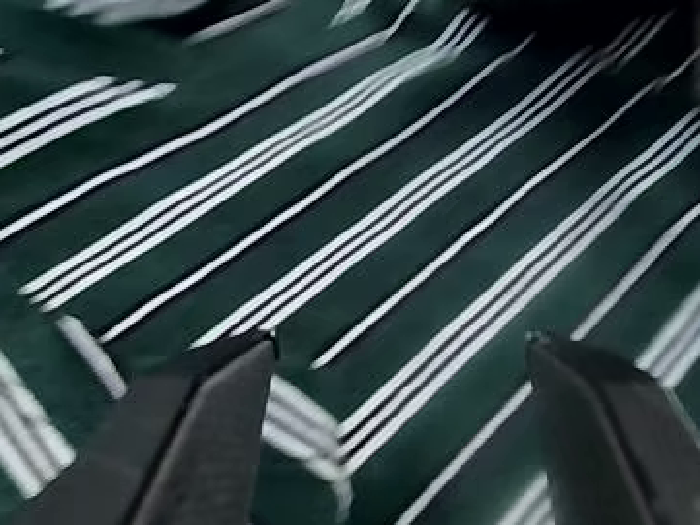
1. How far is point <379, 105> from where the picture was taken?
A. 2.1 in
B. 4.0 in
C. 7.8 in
C.
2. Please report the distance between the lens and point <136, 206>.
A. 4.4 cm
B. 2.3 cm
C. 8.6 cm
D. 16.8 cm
D.
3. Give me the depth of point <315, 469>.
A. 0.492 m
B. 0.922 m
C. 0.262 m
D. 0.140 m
D.
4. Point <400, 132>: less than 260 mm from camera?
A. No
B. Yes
B.
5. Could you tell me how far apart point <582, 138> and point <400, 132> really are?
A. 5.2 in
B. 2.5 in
B.
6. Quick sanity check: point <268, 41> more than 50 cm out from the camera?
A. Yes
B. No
B.
